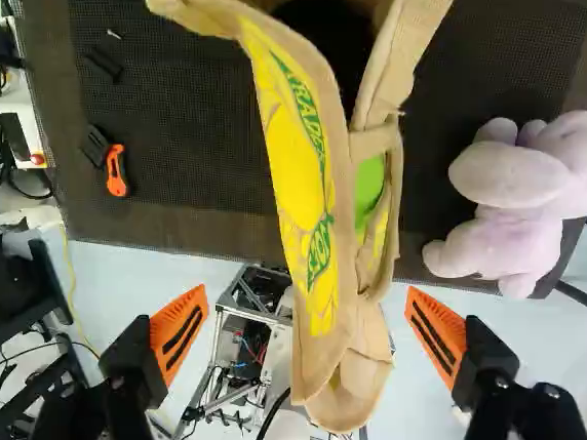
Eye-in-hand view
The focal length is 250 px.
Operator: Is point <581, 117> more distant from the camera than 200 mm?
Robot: yes
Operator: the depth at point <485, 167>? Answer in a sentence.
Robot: Looking through the camera, point <485, 167> is about 330 mm away.
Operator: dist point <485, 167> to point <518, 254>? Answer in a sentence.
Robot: The distance separating point <485, 167> and point <518, 254> is roughly 135 mm.
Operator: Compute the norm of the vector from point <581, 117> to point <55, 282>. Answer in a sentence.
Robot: Measured in 3D, the distance from point <581, 117> to point <55, 282> is 2202 mm.
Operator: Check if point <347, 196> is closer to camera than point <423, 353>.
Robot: yes
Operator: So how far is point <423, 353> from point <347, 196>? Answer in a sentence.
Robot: The distance from point <423, 353> to point <347, 196> is 1563 mm.
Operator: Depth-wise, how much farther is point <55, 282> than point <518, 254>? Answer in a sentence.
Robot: Subtracting the depth of point <518, 254> from that of point <55, 282> gives 1156 mm.
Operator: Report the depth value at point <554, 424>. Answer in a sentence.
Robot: The camera sees point <554, 424> at a depth of 75 mm.
